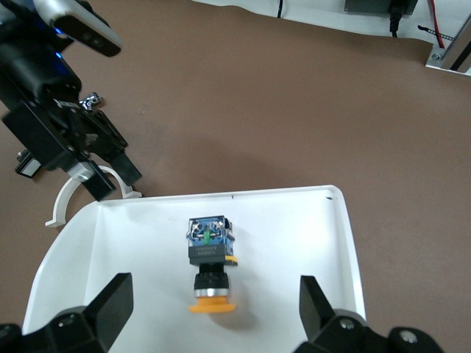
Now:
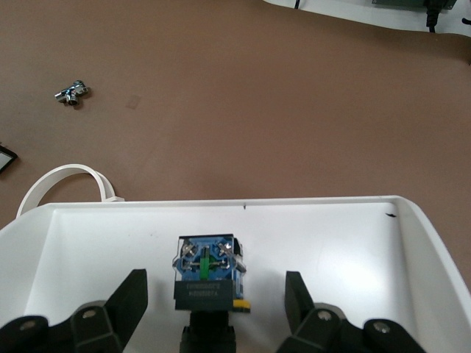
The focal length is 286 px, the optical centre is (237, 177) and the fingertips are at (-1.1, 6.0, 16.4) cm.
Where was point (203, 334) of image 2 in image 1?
[208, 276]
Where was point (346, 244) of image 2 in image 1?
[300, 219]
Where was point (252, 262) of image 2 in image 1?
[238, 233]
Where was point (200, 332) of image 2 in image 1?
[206, 275]
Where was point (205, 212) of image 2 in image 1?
[206, 202]
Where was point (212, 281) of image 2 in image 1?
[211, 245]
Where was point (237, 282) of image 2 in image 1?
[228, 245]
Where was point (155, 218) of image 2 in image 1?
[172, 207]
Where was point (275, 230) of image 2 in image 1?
[253, 212]
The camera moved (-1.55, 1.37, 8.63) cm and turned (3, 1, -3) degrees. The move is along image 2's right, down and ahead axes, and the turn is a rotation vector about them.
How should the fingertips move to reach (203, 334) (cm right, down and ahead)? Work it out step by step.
In image 1: (208, 276)
Lens distortion: small
Corrected for the turn = (208, 276) rotated by (-3, -1, 3) degrees = (197, 291)
Parallax in y = 291 - 334 = -43 px
Pixels from centre = 291 - 177 = 114 px
Depth = (focal length × move down - pixels from centre × move ahead) / parallax = (286 × 1.37 - 114 × 8.63) / (-43) = (391.82 - 983.82) / (-43) = -592 / (-43) = 13.8 cm
Right of the camera = (x - centre x) × depth / focal length = (203 - 237) × 13.8 / 286 = -1.6 cm
Down from the camera = (y - centre y) × depth / focal length = (334 - 177) × 13.8 / 286 = 7.6 cm
From the fingertips = (right, down, depth) - fingertips = (-1.6, 7.6, 13.8) - (-1.1, 6.0, 16.4) = (-0.5, 1.6, -2.6) cm
Between the fingers? maybe
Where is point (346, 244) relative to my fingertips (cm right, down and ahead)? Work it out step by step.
In image 1: (300, 219)
Lens distortion: small
Corrected for the turn = (300, 219) rotated by (-3, -1, 3) degrees = (293, 237)
Parallax in x = 293 - 346 = -53 px
Pixels from centre = 293 - 237 = 56 px
Depth = (focal length × move right - pixels from centre × move ahead) / parallax = (286 × (-1.55) - 56 × 8.63) / (-53) = (-443.3 - 483.28) / (-53) = -926.58 / (-53) = 17.5 cm
Right of the camera = (x - centre x) × depth / focal length = (346 - 237) × 17.5 / 286 = 6.7 cm
Down from the camera = (y - centre y) × depth / focal length = (244 - 177) × 17.5 / 286 = 4.1 cm
From the fingertips = (right, down, depth) - fingertips = (6.7, 4.1, 17.5) - (-1.1, 6.0, 16.4) = (7.8, -1.9, 1.1) cm
Between the fingers? no
